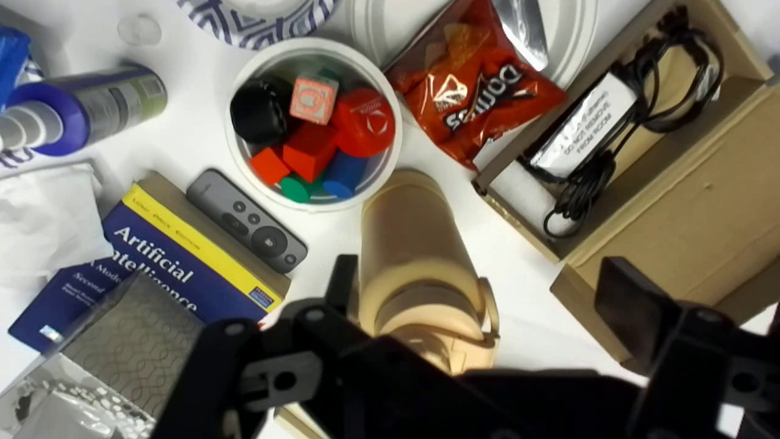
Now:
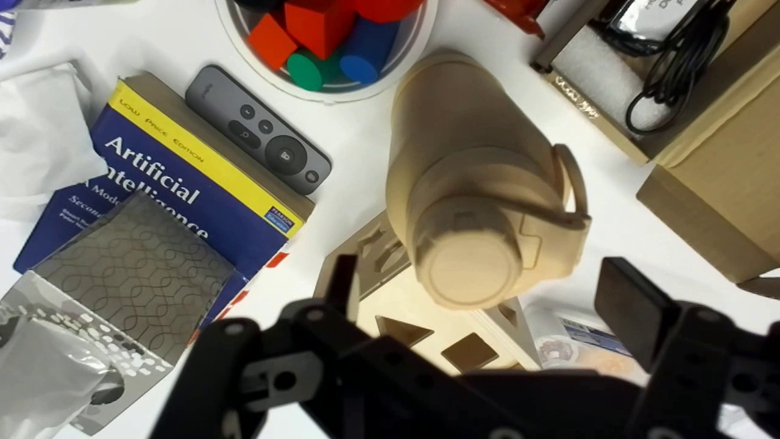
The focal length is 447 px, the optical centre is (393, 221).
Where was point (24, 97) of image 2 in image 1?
[42, 188]
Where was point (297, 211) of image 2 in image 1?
[277, 290]
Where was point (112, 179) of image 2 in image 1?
[116, 260]
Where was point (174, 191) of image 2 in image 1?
[171, 272]
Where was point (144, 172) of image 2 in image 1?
[145, 255]
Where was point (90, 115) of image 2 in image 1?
[102, 206]
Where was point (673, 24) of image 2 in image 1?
[574, 165]
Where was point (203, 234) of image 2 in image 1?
[192, 307]
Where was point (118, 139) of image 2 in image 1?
[126, 229]
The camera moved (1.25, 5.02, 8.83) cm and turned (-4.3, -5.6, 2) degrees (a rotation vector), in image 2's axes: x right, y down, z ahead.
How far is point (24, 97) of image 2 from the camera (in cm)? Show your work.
In image 1: (42, 188)
Lens distortion: small
Corrected for the turn = (42, 188) rotated by (4.3, 5.6, -2) degrees = (104, 168)
Disparity in x = 104 - 24 = 80 px
Pixels from centre = 104 - 393 = -289 px
Depth = (focal length × move right - pixels from centre × move ahead) / disparity = (447 × 1.25 - (-289) × 8.83) / 80 = (558.75 - (-2551.87)) / 80 = 3110.62 / 80 = 38.9 cm
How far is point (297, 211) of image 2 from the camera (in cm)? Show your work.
In image 1: (277, 290)
Lens distortion: small
Corrected for the turn = (277, 290) rotated by (4.3, 5.6, -2) degrees = (325, 258)
Disparity in y = 258 - 211 = 47 px
Pixels from centre = 258 - 221 = 37 px
Depth = (focal length × move down - pixels from centre × move ahead) / disparity = (447 × 5.02 - 37 × 8.83) / 47 = (2243.94 - 326.71) / 47 = 1917.23 / 47 = 40.8 cm
